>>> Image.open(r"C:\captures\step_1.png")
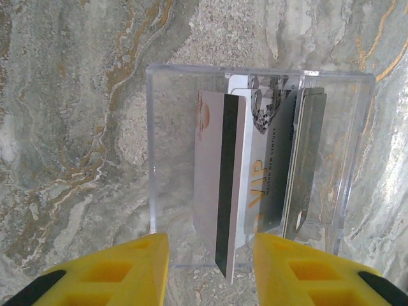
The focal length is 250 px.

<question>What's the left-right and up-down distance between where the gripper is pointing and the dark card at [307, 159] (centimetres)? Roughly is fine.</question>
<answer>right by 5 cm / up by 1 cm</answer>
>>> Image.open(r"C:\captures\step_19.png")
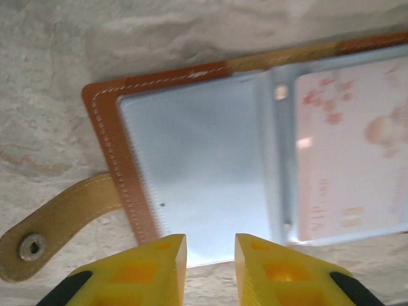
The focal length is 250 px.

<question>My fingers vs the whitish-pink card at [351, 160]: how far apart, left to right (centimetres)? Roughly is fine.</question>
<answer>right by 6 cm</answer>
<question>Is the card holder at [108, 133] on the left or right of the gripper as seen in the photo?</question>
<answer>left</answer>
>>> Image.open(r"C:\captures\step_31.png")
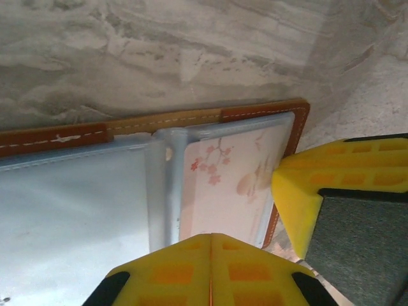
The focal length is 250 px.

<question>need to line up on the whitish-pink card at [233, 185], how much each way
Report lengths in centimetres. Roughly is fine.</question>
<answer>right by 1 cm / up by 1 cm</answer>
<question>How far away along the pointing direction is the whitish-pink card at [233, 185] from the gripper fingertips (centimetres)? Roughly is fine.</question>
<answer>3 cm</answer>
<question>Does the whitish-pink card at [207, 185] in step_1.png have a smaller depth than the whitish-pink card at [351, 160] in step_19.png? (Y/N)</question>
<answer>N</answer>
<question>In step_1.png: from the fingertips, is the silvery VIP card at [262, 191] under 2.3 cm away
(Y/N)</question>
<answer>N</answer>
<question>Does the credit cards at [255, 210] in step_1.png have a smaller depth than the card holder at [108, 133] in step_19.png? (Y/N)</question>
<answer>N</answer>
